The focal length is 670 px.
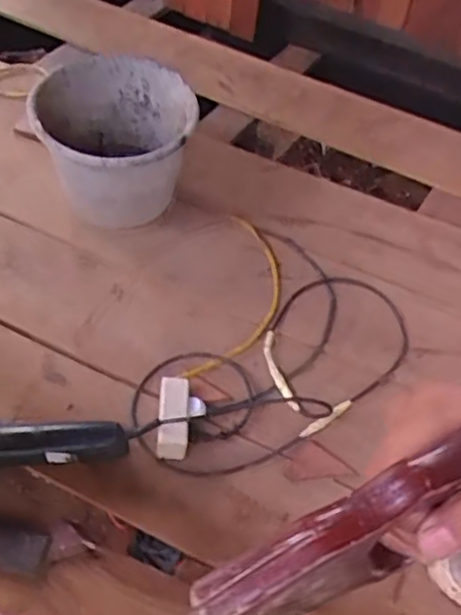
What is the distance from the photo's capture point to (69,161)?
1033mm

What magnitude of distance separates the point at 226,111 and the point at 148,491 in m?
0.846

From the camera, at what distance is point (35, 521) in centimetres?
85.0

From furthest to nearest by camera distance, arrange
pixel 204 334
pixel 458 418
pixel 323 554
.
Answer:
pixel 204 334
pixel 458 418
pixel 323 554

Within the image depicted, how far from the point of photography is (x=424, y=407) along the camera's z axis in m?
0.308

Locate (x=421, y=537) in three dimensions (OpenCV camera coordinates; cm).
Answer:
(8.2, 9.9, 28.9)

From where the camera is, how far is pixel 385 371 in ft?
3.402

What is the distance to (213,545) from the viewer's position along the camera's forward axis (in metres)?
0.847

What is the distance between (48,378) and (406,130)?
0.862 m

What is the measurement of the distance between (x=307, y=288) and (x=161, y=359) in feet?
0.904

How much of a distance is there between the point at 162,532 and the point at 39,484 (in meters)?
0.176

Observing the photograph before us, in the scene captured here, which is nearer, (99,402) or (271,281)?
(99,402)

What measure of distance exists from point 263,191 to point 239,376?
422mm

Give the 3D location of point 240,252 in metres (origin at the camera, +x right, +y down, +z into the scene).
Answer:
(0.017, -0.094, 1.153)

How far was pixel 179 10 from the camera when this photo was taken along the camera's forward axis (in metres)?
1.491

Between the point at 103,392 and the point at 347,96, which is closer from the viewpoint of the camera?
the point at 103,392

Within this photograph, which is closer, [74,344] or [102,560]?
[102,560]

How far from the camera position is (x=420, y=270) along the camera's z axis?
3.842ft

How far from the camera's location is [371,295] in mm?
1126

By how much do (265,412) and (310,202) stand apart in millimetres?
471

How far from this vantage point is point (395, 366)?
1.041m

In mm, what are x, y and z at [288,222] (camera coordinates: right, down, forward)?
(106, -155, 1240)

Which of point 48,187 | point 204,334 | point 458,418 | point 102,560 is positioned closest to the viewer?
point 458,418
